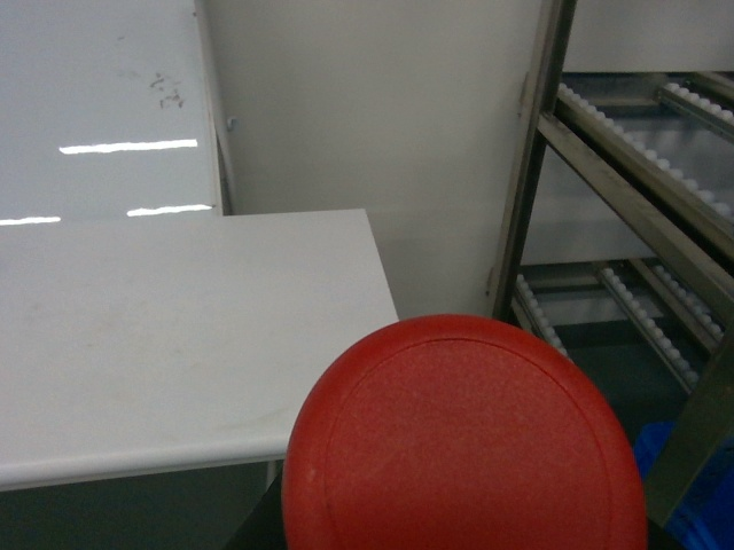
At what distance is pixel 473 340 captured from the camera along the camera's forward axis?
72 mm

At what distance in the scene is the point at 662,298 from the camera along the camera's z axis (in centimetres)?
128.6

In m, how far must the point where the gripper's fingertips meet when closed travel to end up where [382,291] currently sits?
0.528

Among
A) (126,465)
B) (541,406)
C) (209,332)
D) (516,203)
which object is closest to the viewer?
(541,406)

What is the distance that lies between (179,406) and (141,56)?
2.034 feet

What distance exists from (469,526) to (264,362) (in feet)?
1.535

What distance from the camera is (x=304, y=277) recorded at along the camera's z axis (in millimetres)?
654

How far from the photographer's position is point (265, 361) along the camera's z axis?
510 mm

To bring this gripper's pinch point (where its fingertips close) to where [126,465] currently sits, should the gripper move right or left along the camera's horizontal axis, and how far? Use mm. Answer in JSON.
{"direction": "left", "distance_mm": 236}

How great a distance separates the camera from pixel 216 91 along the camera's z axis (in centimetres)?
77.4

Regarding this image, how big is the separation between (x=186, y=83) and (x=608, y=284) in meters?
1.236

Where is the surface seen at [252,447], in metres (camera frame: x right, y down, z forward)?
(-0.116, 0.151, 0.425)

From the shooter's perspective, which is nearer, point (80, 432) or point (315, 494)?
point (315, 494)

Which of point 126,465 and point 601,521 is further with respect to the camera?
point 126,465

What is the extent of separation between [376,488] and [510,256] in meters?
1.139

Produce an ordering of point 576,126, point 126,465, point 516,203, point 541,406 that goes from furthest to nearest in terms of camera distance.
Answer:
point 516,203 > point 576,126 > point 126,465 > point 541,406

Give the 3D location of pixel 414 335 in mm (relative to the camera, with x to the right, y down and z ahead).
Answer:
(6, 8, 73)

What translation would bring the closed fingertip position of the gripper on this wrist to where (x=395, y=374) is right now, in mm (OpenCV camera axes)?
(-6, -9, -28)

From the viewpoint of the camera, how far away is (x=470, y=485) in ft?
0.212

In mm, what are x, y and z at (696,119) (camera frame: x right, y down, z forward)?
(761, -396, 1096)

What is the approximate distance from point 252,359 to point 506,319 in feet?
2.921

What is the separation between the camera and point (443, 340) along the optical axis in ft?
0.238

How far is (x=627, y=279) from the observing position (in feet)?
4.646

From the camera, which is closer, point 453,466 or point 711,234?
point 453,466

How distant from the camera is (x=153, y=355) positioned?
0.513 m

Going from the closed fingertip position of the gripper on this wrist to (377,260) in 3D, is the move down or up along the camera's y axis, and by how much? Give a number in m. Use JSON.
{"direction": "up", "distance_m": 0.058}

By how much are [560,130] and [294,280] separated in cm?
61.7
